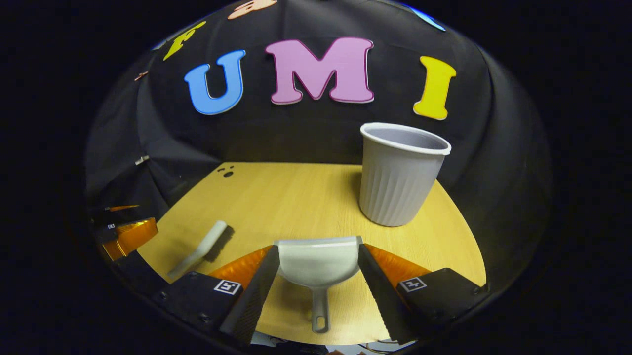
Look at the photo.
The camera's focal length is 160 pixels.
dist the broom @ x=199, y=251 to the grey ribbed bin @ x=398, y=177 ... 46.3 cm.
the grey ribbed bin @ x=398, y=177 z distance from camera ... 27.9 cm.
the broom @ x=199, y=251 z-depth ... 24.8 cm.
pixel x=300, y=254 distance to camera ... 15.6 cm.
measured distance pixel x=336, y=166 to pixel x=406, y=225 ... 40.5 cm.
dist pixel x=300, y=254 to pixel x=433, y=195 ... 55.6 cm.
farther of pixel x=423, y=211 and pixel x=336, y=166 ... Pixel x=336, y=166.
